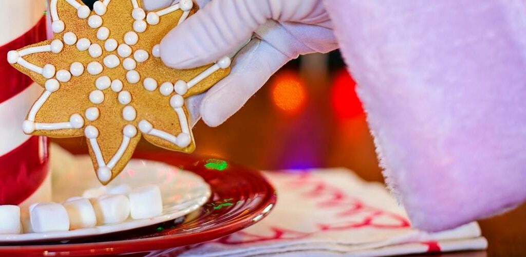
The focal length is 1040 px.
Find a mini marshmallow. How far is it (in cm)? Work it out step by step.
Location: (111, 208)
Endpoints: (93, 208), (129, 208)
Span in the image = 129 - 93 = 36 px
True span ≈ 1.3 cm
Depth = focal length * true span / span in the image = 1040 * 1.3 / 36 = 37.6 cm
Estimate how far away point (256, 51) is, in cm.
37.7
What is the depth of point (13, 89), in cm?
38.3
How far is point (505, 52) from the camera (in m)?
0.354
